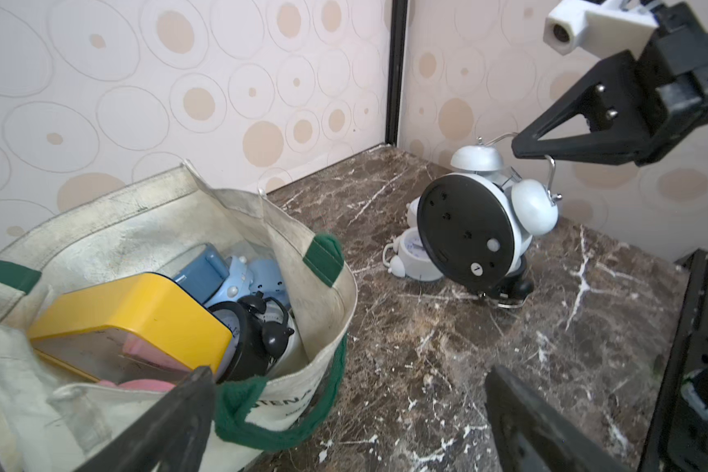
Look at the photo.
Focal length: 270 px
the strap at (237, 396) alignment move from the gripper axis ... 65 millimetres to the left and 65 millimetres down.
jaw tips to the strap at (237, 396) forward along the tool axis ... 37 millimetres.
